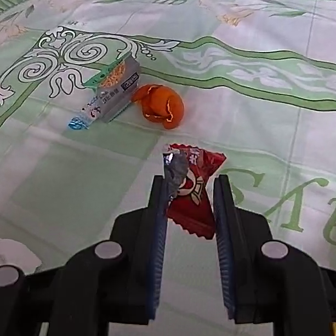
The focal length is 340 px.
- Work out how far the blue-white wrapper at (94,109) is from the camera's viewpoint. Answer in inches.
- 16.1 in.
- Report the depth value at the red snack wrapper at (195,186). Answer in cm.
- 12.0 cm.
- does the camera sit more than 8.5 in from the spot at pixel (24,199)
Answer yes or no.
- Yes.
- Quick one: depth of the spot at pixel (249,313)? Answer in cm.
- 6.9 cm.
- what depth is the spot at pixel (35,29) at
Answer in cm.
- 59.0 cm.
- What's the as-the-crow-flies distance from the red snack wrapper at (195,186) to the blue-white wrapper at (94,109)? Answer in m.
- 0.316 m.
